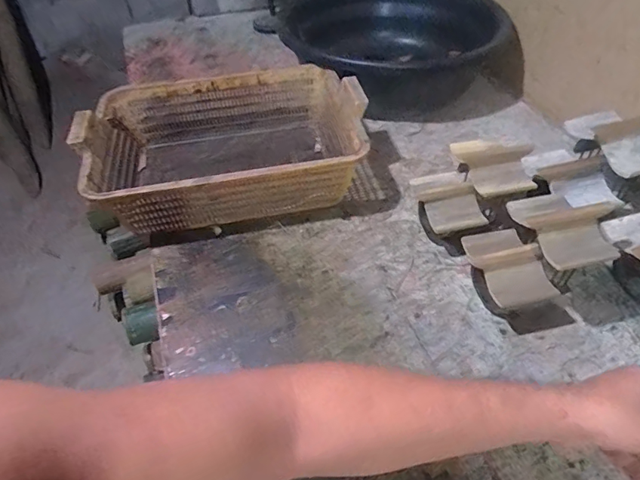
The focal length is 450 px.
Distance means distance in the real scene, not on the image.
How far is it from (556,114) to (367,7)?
447mm

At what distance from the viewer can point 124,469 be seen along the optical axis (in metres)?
0.224

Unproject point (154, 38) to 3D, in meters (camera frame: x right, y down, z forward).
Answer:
(-0.398, -0.486, 1.092)

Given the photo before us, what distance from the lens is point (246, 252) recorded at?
631 mm

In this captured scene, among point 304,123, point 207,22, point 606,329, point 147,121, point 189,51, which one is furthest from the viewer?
point 207,22

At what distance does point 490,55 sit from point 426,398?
73.6 centimetres

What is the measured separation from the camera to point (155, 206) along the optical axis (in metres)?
0.604

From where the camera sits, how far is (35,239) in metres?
1.239

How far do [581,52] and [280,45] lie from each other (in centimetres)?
66.8

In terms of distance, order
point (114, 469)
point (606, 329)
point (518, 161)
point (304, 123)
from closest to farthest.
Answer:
point (114, 469)
point (606, 329)
point (518, 161)
point (304, 123)

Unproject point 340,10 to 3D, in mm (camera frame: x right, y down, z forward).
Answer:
(45, -495, 981)

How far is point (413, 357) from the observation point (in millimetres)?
556

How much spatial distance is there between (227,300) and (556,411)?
385mm

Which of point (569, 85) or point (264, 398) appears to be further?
point (569, 85)

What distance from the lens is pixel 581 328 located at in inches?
21.76

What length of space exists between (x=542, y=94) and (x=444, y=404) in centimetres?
76.1

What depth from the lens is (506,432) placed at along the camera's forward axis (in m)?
0.366

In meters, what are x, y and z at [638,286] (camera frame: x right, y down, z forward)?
(0.412, 0.060, 0.588)

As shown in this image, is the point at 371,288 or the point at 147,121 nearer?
the point at 371,288

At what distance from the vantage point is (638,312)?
0.564 metres

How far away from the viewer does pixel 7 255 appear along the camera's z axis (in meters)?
1.206

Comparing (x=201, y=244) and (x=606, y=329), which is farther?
(x=201, y=244)

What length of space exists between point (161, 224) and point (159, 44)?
62.4cm
